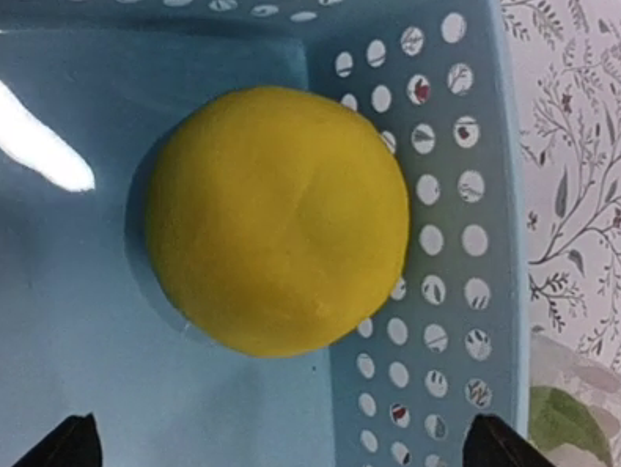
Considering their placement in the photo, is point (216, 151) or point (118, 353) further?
point (118, 353)

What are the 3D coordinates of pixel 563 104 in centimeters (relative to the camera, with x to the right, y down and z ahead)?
(15.9, -7.7, 30.4)

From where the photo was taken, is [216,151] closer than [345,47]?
Yes

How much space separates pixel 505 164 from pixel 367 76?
2.27 inches

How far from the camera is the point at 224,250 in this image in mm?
119

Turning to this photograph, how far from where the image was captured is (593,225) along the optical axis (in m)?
0.33

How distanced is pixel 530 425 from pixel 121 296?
21.0 cm

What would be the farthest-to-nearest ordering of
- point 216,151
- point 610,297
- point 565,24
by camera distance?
point 610,297, point 565,24, point 216,151

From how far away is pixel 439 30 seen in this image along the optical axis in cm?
14.1

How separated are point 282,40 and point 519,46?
0.537ft

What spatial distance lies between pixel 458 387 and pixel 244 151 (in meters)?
0.10

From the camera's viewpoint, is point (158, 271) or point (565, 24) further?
point (565, 24)

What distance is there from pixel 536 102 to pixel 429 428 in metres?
0.20

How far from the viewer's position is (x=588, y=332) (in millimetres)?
327

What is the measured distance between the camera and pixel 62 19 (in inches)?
5.42

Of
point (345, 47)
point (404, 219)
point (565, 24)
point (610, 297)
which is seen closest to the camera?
point (404, 219)

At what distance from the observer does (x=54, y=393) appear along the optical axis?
0.14 metres

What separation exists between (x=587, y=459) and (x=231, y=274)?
0.663ft

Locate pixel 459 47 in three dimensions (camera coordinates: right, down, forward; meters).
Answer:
(0.042, -0.050, 0.137)

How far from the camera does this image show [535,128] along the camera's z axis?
283 millimetres

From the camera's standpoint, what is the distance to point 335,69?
17.8 cm

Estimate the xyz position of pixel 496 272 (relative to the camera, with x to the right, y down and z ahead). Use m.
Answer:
(0.050, 0.011, 0.140)

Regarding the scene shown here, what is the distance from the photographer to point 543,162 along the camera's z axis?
0.943 feet
